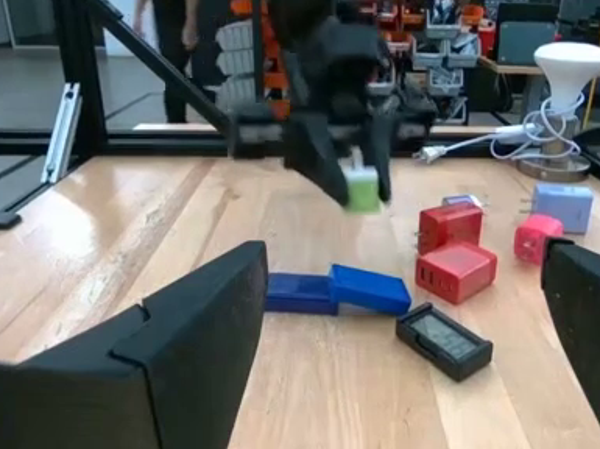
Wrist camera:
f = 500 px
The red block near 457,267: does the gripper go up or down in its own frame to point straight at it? Move the gripper down.
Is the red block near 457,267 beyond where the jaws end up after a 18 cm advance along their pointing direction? yep
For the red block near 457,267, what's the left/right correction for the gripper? My estimate is 0.074 m right.
